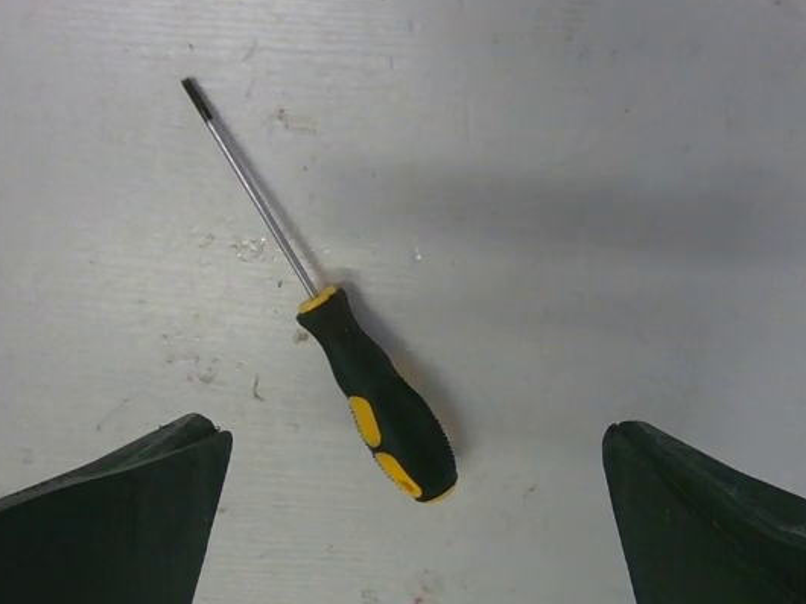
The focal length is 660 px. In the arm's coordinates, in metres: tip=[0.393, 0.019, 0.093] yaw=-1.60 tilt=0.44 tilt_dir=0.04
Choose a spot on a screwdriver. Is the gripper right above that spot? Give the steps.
Screwdriver: at (400, 431)
Going straight down, the gripper lands at: (424, 298)
Gap right in the image ≈ -0.007 m
Gap up in the image ≈ -0.039 m
Image right, in the arm's axes = (cos(yaw), sin(yaw)) = (cos(-1.60), sin(-1.60)) = (-0.029, -1.000)
Image up, in the arm's axes = (-sin(yaw), cos(yaw)) = (1.000, -0.029)
Move = gap right · image right + gap up · image up = -0.007 · (-0.029, -1.000) + (-0.039) · (1.000, -0.029) = (-0.039, 0.008) m
Target = tip + move = (0.393, 0.019) + (-0.039, 0.008) = (0.354, 0.027) m
Distance to move = √((-0.039)² + 0.008²) = 0.040 m
Lined up (within 0.02 m)? 0.040 ≥ 0.02, so no
